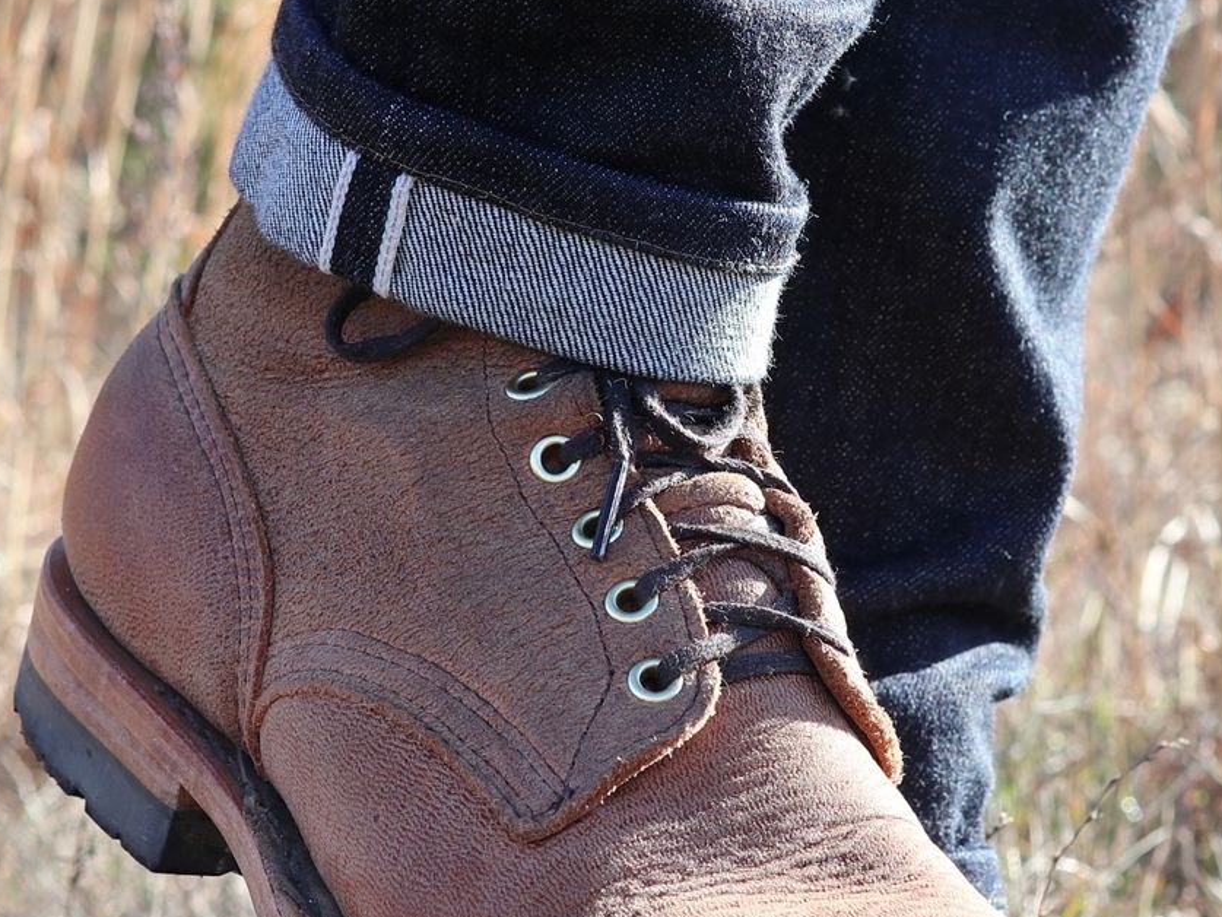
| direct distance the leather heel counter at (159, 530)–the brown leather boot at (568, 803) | 15.0 centimeters |
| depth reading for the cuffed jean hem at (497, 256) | 79.6 centimeters |
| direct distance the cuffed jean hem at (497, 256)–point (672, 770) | 12.1 centimeters |
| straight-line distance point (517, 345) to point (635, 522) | 4.9 centimeters |
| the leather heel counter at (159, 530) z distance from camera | 87.2 centimeters |
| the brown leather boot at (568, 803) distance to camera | 77.8 centimeters |
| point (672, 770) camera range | 78.7 centimeters |
